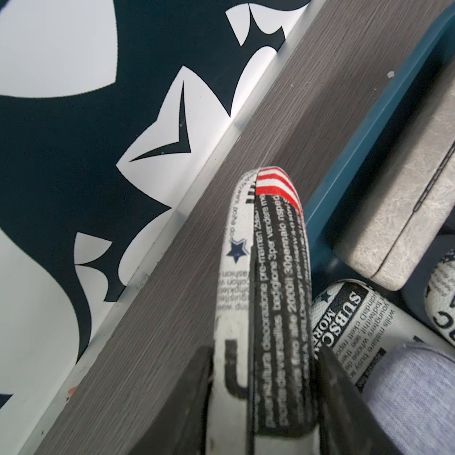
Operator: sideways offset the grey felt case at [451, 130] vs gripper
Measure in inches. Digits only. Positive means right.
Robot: 3.9
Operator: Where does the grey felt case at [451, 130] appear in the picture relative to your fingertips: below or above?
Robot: above
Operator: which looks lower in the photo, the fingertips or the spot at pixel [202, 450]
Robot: the spot at pixel [202, 450]
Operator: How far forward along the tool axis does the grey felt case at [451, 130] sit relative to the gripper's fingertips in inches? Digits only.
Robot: 3.0
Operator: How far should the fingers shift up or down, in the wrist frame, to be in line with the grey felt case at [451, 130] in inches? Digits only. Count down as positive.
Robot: -2.6
